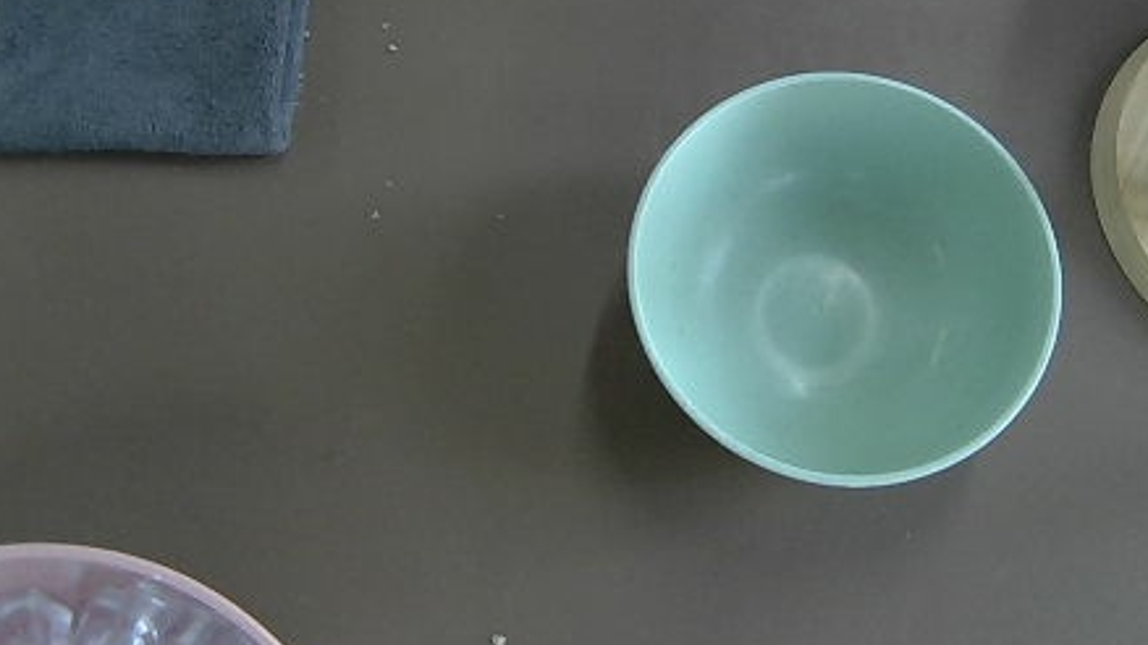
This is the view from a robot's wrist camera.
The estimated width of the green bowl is 13.3 cm.
